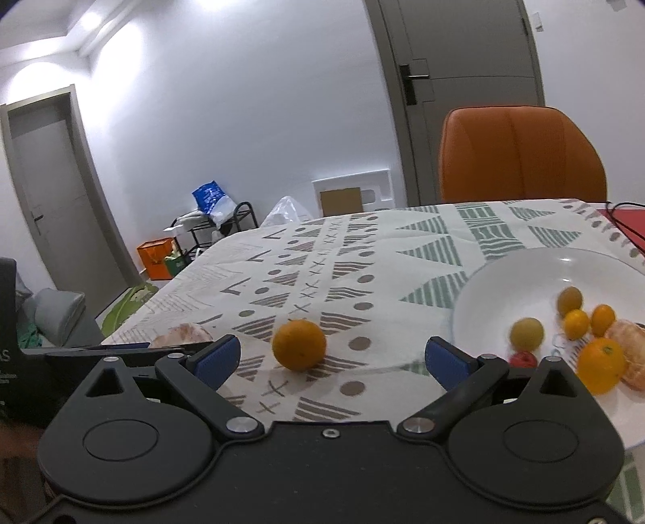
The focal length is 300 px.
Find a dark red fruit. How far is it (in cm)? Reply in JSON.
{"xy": [523, 359], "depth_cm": 16.3}
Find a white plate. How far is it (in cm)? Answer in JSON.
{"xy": [523, 284], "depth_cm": 22.9}
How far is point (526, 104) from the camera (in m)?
1.227
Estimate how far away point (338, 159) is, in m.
1.694
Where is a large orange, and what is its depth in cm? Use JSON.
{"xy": [298, 344], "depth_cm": 22.9}
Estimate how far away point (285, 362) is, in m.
0.233
